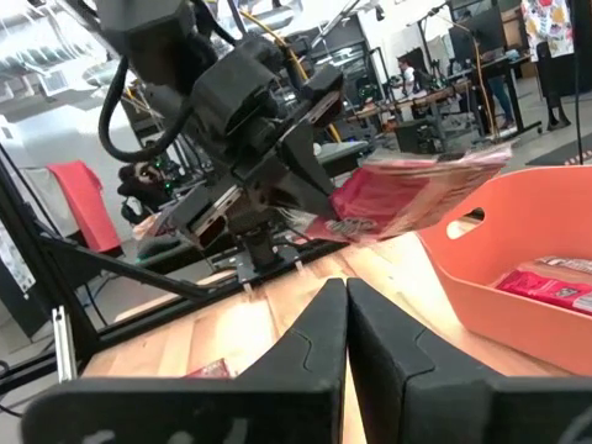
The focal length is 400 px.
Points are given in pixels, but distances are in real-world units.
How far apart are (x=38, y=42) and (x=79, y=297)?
3.878m

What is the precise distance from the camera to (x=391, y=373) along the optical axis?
0.065m

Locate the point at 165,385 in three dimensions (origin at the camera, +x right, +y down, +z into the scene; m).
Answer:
(-0.011, 0.014, 0.035)

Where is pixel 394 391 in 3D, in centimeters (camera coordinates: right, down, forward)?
(1.6, 2.8, 6.4)

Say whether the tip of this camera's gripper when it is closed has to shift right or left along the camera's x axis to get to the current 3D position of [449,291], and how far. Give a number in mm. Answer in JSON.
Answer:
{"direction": "right", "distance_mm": 143}

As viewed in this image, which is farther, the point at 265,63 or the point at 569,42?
the point at 569,42

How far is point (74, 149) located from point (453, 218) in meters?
4.489

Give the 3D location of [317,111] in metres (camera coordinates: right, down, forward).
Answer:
(0.019, -0.096, 0.348)

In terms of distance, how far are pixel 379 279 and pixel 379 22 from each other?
4.747m

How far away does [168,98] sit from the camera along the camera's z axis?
32.6 cm

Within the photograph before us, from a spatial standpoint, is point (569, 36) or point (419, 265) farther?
point (569, 36)

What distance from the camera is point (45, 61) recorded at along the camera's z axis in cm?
370.3

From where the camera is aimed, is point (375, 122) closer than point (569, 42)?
No

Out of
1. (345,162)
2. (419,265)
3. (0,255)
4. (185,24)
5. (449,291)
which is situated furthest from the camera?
(0,255)

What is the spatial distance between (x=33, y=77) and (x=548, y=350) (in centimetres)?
453.8

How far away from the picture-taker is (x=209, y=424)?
36mm

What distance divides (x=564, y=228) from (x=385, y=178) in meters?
0.295

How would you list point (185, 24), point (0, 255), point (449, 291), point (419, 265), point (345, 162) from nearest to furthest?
point (185, 24), point (449, 291), point (419, 265), point (345, 162), point (0, 255)

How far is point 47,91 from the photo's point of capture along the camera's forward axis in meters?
3.812

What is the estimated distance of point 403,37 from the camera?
4.352 metres

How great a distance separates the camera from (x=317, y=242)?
2.646 feet

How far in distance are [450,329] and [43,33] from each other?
4375 mm

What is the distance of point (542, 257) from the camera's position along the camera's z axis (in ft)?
1.529

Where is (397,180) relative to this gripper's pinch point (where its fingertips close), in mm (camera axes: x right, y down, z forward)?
(53, -46, 155)

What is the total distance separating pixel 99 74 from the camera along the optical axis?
3.799 metres

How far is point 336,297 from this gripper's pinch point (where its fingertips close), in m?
0.020

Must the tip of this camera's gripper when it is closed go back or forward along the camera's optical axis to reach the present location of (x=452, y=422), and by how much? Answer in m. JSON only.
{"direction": "back", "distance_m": 0.063}
